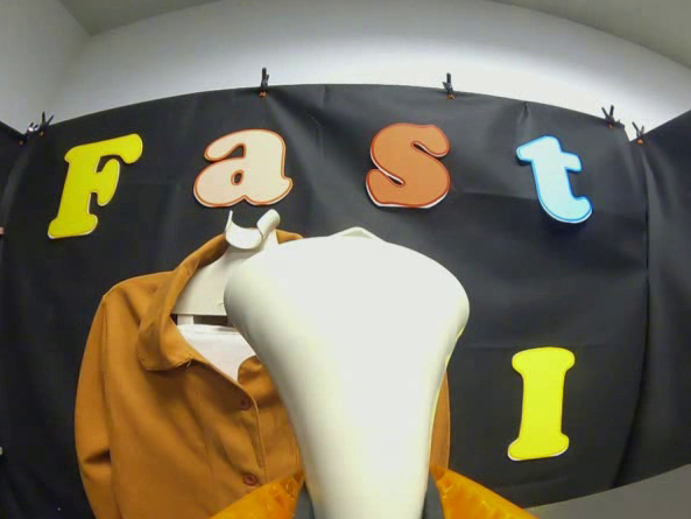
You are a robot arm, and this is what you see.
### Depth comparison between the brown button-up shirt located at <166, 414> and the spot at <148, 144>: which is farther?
the spot at <148, 144>

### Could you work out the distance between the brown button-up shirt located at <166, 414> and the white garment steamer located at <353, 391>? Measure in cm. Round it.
approx. 34 centimetres

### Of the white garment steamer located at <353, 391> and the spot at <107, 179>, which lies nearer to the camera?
the white garment steamer located at <353, 391>

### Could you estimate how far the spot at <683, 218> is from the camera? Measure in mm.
approx. 772 millimetres

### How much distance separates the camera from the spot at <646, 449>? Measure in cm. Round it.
approx. 68 centimetres

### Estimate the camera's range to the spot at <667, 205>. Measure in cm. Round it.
approx. 83 centimetres

